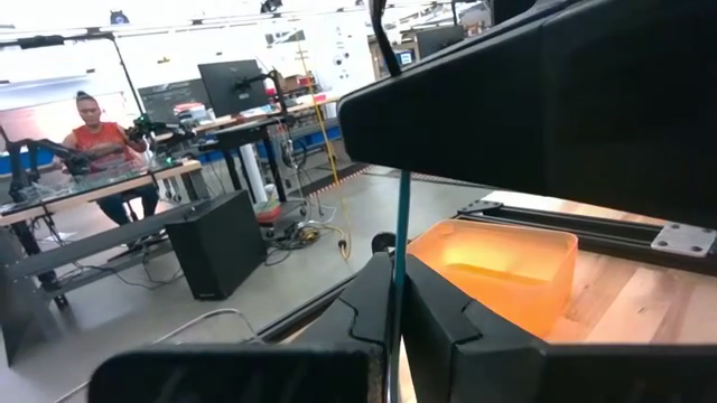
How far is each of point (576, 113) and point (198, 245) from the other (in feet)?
7.97

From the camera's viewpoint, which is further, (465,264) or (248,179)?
(248,179)

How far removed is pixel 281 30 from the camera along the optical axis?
5.03m

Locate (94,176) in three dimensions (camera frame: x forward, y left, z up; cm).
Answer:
(264.3, 196.4, 21.0)

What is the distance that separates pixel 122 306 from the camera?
253.7cm

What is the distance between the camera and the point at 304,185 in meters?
4.13

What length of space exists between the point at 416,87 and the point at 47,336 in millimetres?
3179

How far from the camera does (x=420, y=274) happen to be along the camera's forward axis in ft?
0.29

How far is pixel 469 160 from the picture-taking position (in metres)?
0.07

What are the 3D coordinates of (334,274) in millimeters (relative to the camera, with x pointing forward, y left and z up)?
(2405, 181, -463)

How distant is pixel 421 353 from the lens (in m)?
0.08

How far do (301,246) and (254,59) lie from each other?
1762 millimetres

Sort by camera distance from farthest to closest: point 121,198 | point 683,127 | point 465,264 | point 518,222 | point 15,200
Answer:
point 121,198 → point 15,200 → point 518,222 → point 465,264 → point 683,127

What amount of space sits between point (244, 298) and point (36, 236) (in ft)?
5.56

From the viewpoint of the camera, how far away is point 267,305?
2.21 meters

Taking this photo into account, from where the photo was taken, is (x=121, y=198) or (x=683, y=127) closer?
(x=683, y=127)

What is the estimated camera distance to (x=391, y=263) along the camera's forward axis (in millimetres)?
96

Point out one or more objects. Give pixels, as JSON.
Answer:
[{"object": "thin teal handle", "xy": [399, 224]}]
